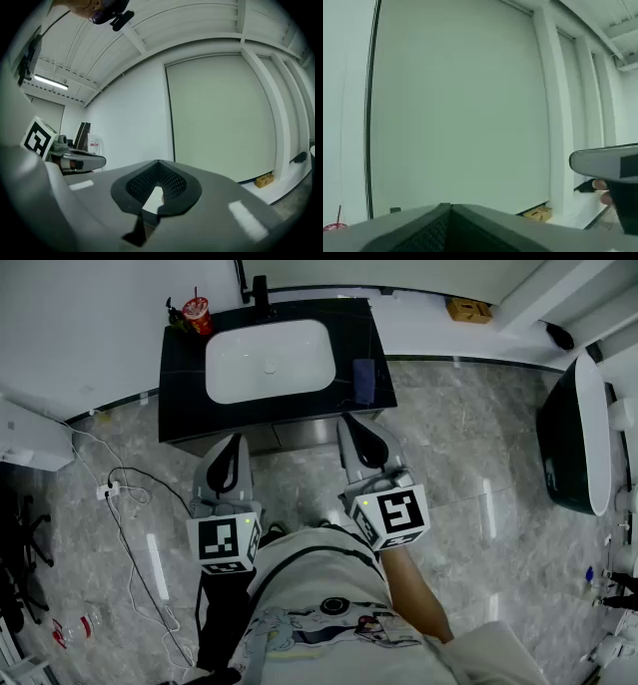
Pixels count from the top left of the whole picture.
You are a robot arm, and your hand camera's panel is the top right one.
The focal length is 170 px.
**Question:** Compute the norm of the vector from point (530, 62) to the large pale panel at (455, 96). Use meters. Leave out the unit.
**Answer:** 0.956

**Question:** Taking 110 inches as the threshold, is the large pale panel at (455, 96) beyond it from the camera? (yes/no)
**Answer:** no

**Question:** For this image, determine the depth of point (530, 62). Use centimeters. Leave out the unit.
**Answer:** 165.4

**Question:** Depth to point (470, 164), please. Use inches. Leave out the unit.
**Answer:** 45.5

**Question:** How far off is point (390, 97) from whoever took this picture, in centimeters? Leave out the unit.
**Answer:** 87.4

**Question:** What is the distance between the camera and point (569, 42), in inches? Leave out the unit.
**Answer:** 95.4

